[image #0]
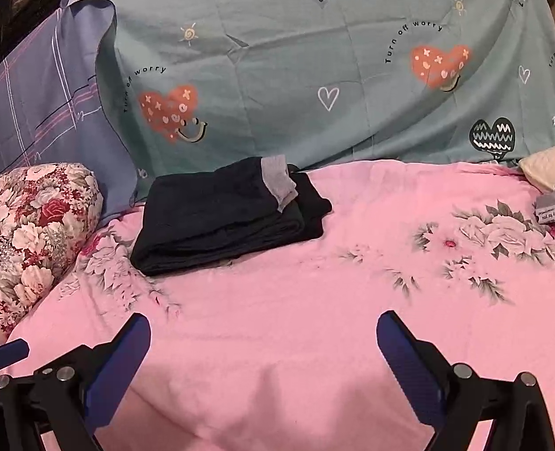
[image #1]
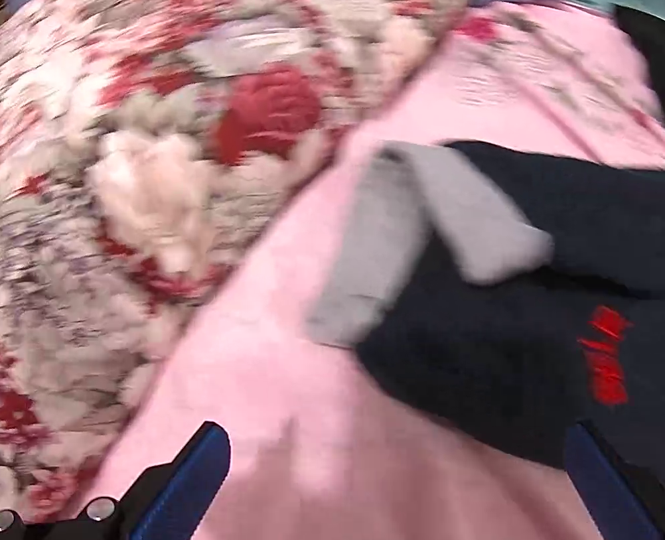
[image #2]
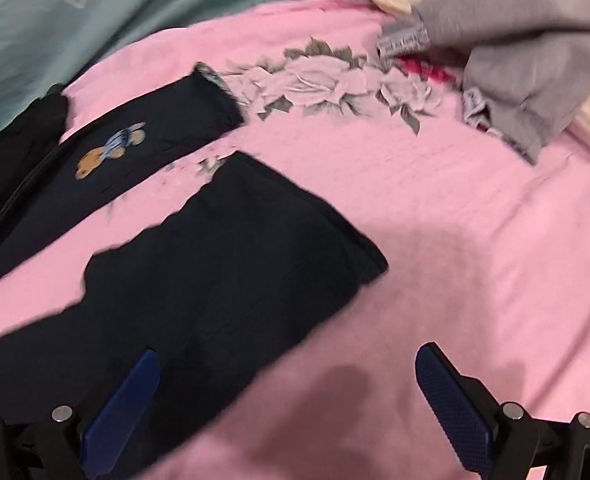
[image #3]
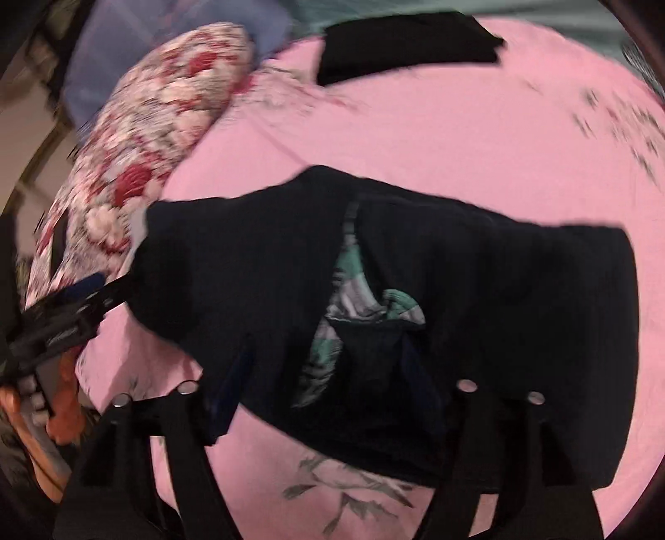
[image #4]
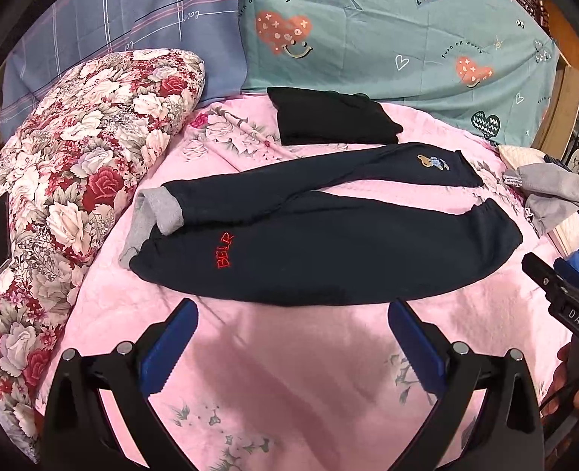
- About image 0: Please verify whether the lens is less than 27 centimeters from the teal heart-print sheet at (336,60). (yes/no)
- no
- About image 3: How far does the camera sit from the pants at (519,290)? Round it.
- Close to 11 centimeters.
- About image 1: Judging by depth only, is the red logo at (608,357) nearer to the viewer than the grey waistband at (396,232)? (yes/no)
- yes
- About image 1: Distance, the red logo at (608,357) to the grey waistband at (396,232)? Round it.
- Straight line: 12 centimeters.
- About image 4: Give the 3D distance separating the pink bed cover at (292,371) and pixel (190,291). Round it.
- That's roughly 13 centimeters.
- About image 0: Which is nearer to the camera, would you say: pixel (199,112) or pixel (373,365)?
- The nearer one is pixel (373,365).
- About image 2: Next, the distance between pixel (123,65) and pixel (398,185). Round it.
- 40 centimeters
